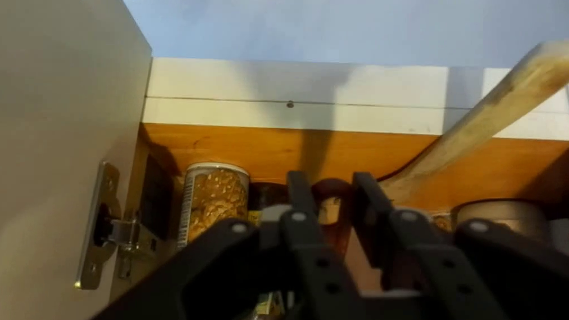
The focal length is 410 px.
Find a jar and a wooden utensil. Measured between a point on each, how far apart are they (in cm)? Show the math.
Jar: at (217, 194), depth ≈ 31.8 cm
Wooden utensil: at (493, 104), depth ≈ 20.4 cm
Difference in the image plane ≈ 15.7 cm
Depth difference = 31.8 - 20.4 = 11.4 cm
Straight-line distance = sqrt(difference in the image plane^2 + depth difference^2) = sqrt(15.7^2 + 11.4^2) = 19.4 cm
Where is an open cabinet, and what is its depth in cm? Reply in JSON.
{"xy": [295, 158], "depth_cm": 30.8}
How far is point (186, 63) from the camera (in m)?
0.27
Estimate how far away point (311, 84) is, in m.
0.26
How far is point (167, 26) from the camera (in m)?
0.61
